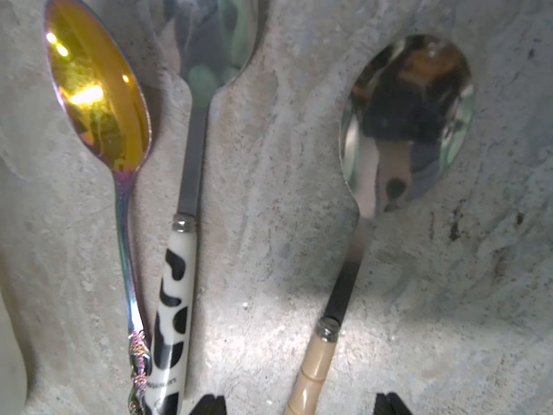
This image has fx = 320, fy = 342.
Imagine a barrier running down the left edge of the frame. Which would be nearer to it sideways, the beige-handled spoon at (x=311, y=381) or the gold spoon at (x=98, y=90)?
the gold spoon
A scanner reads this picture one horizontal line at a time, beginning with the top line. Which of the cow-patterned spoon at (x=174, y=294) or the gold spoon at (x=98, y=90) does it reach first?
the gold spoon
If the photo is rotated 180 degrees, on which side of the beige-handled spoon at (x=311, y=381) does the gold spoon at (x=98, y=90) appear, right or left?
right
Cropping away the lower part of the picture bit by bit, which of the beige-handled spoon at (x=311, y=381) or the gold spoon at (x=98, y=90) is the last to remain?
the gold spoon
With y pointing up, when moving the mouse from the cow-patterned spoon at (x=174, y=294) to the beige-handled spoon at (x=311, y=381), is the vertical offset positive or negative?
negative
